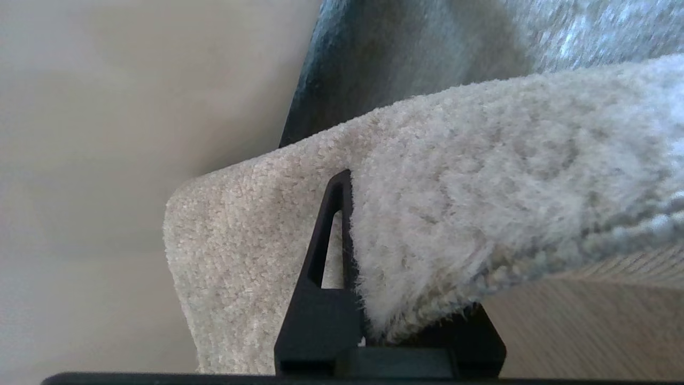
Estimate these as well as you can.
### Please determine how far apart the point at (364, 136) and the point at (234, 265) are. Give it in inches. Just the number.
3.7

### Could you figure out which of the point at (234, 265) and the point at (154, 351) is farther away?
point at (154, 351)

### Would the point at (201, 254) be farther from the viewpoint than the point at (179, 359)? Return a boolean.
false

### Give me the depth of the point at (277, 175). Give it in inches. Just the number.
6.4

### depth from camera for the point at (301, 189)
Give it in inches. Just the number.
6.0

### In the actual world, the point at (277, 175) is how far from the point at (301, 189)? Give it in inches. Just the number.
0.7

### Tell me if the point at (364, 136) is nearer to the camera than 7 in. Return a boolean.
true

